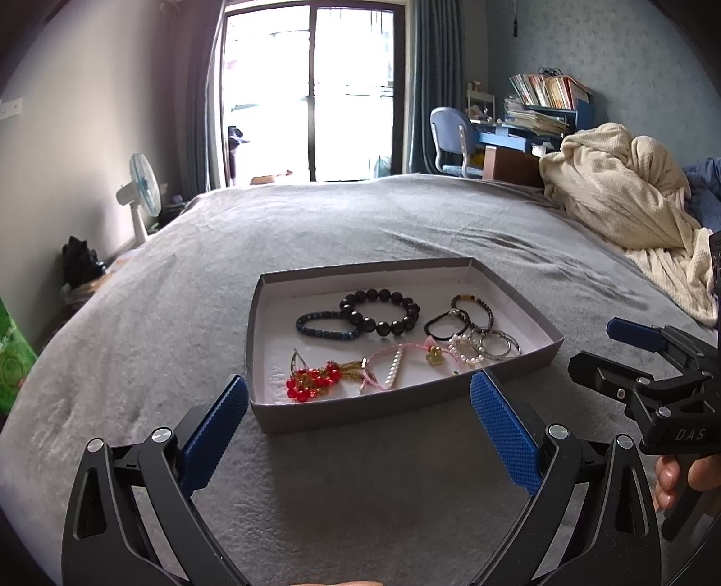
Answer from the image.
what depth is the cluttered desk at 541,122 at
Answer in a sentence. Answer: The estimated depth of the cluttered desk at 541,122 from the camera is 37.1in.
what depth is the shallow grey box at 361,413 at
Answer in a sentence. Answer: The estimated depth of the shallow grey box at 361,413 from the camera is 7.3in.
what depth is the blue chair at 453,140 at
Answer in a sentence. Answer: The estimated depth of the blue chair at 453,140 from the camera is 49.5in.
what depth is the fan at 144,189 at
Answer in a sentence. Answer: The estimated depth of the fan at 144,189 from the camera is 45.2in.
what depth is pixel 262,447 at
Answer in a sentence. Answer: The estimated depth of pixel 262,447 from the camera is 6.7in.
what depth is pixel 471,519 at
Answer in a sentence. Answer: The estimated depth of pixel 471,519 from the camera is 4.9in.
